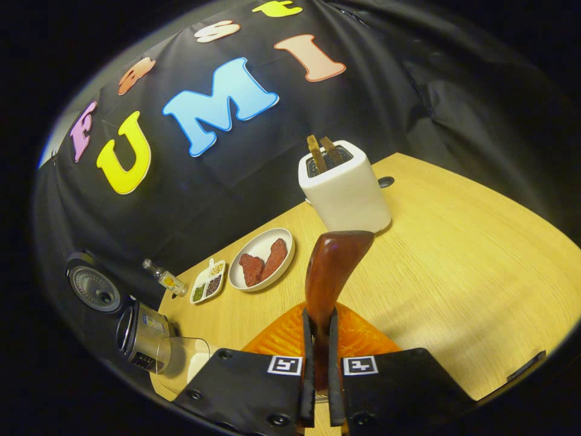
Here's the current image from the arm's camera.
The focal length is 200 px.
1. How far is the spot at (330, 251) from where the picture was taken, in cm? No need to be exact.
9
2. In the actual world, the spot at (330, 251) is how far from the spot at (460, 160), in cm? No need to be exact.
80
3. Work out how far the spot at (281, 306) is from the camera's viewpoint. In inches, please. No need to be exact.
13
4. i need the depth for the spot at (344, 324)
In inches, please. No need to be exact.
4
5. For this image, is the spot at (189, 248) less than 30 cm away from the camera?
No
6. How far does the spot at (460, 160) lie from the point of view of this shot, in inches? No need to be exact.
19
